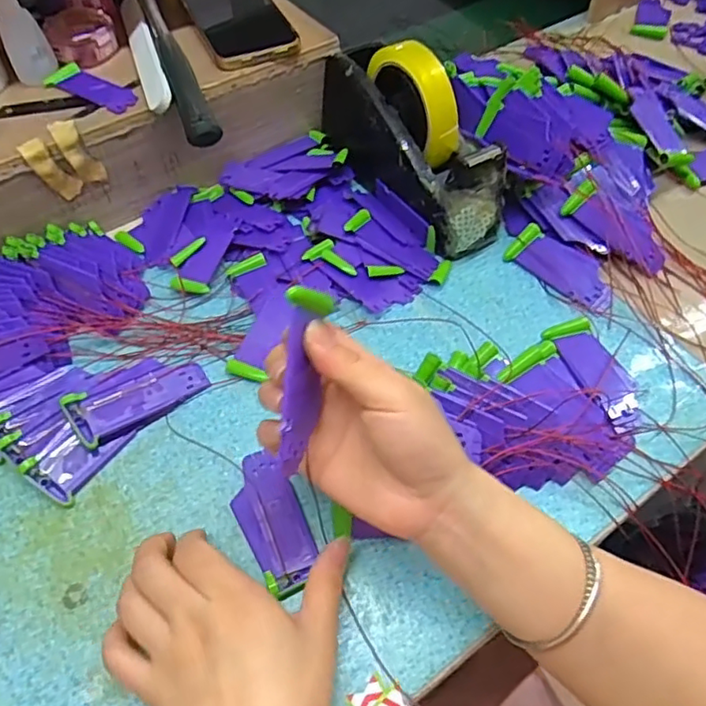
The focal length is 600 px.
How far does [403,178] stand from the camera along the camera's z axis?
18.97 inches

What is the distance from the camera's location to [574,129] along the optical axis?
0.499 metres

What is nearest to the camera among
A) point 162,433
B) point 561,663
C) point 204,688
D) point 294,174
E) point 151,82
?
point 204,688

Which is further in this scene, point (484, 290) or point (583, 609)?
point (484, 290)

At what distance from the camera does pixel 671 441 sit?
0.393 m

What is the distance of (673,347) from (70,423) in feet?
1.361

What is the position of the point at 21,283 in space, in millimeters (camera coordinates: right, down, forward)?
(-238, -50, 432)

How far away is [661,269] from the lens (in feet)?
1.549

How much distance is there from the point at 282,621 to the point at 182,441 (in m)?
0.149

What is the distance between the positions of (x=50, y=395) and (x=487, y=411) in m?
0.281

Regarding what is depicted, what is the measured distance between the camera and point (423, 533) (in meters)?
0.292

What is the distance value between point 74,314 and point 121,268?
0.156 ft

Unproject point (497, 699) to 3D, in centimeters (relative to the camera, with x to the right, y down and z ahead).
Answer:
(10.7, 25.6, 44.5)

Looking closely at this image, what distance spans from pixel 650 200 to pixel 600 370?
0.650 ft

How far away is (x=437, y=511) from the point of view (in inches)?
11.24

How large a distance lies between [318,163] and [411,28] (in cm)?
31.6

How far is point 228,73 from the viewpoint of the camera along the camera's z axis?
0.483 meters

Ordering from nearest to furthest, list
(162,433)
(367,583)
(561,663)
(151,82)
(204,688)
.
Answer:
(204,688) < (561,663) < (367,583) < (162,433) < (151,82)

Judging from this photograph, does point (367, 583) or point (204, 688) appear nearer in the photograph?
point (204, 688)

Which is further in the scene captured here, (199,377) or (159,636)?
(199,377)

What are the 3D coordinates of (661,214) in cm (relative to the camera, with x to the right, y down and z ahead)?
(25.9, -11.6, 50.5)

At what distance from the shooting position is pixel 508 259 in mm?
487

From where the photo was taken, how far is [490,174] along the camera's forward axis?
441mm
